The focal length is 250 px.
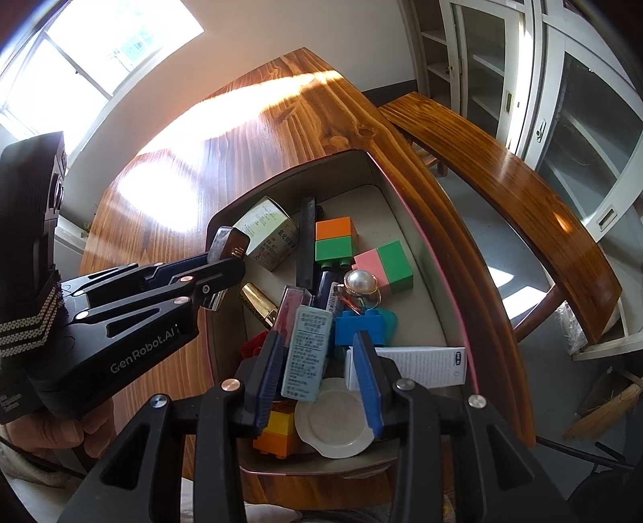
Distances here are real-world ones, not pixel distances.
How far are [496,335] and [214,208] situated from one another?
370mm

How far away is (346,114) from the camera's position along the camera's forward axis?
0.305 meters

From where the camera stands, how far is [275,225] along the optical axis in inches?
8.21

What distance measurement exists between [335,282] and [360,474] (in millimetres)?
140

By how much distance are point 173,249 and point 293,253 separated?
218mm

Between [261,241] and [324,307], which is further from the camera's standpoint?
[261,241]

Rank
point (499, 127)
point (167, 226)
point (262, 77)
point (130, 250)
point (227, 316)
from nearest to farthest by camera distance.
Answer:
point (227, 316) → point (167, 226) → point (130, 250) → point (262, 77) → point (499, 127)

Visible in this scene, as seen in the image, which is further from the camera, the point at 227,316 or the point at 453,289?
the point at 227,316

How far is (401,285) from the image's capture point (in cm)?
18.0

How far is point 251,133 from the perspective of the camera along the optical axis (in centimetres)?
37.2

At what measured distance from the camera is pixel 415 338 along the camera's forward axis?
0.591 feet

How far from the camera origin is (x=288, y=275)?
0.241 meters

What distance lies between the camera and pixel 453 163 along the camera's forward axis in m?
0.548

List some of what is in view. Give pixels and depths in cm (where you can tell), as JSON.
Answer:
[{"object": "pearl ring", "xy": [360, 284]}, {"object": "pale blue printed box", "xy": [308, 354], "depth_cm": 15.2}, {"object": "blue brick", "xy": [358, 328]}, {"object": "white round dish", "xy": [334, 423], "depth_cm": 15.9}, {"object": "gold tube", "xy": [259, 304], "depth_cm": 21.6}, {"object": "white carton", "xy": [418, 364], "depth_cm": 12.6}]

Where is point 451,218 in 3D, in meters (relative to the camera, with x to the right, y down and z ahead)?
(0.127, -0.054, 0.204)

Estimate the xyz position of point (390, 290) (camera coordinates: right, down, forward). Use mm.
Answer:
(56, 12, 183)

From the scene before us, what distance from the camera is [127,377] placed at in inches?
2.48

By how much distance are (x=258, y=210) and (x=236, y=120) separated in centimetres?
34.3
